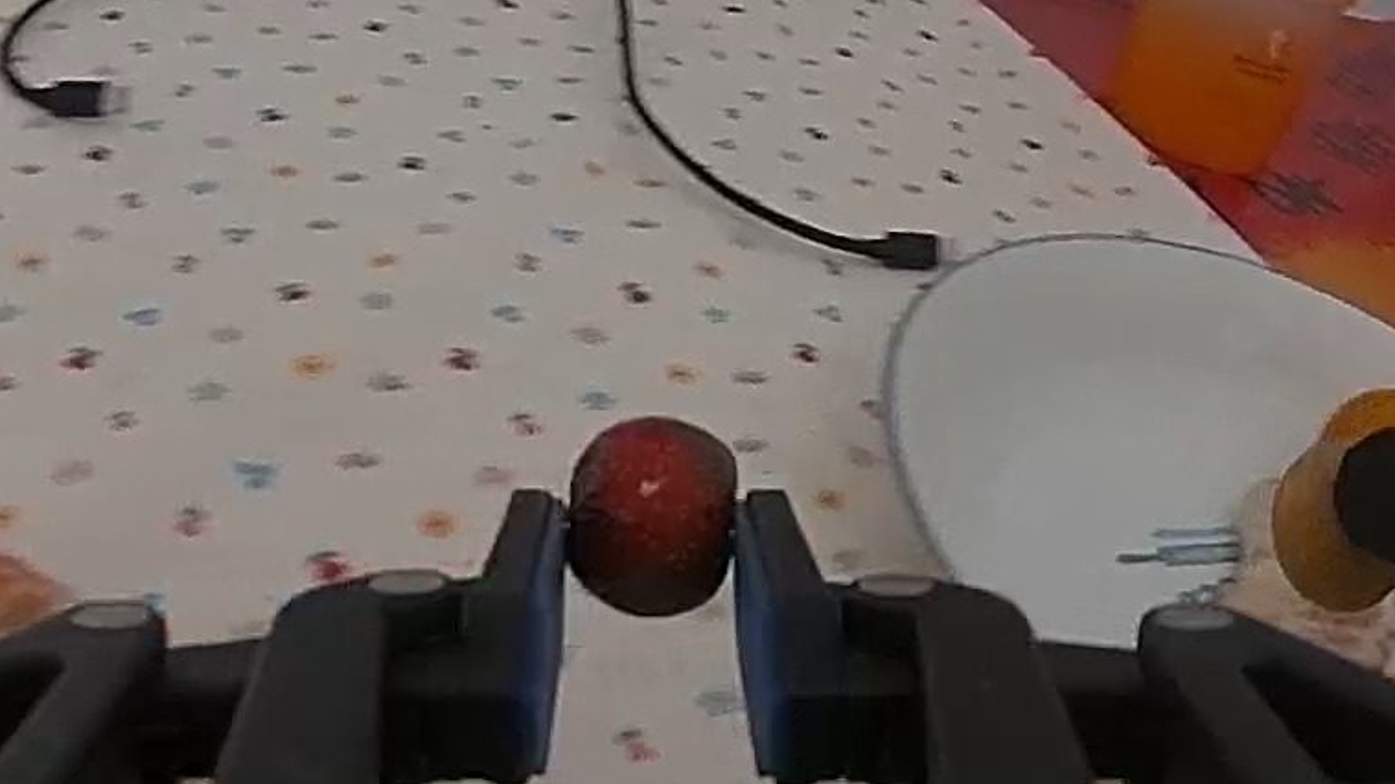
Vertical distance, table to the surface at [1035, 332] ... 2.7 centimeters
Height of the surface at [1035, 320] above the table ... 2.8 centimeters
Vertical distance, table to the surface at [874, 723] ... 12.4 centimeters
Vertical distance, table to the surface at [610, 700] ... 0.0 centimeters
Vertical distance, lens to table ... 20.2 centimeters
